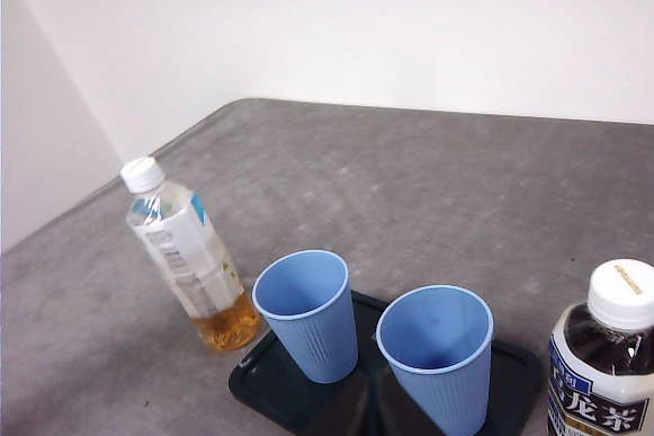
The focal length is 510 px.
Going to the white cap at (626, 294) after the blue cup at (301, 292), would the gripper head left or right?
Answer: right
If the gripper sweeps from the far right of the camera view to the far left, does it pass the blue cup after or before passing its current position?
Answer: after
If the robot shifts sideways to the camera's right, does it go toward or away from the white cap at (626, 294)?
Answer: toward
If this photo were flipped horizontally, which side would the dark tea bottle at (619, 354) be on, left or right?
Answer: left
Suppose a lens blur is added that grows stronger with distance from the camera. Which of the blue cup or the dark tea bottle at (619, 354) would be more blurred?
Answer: the blue cup
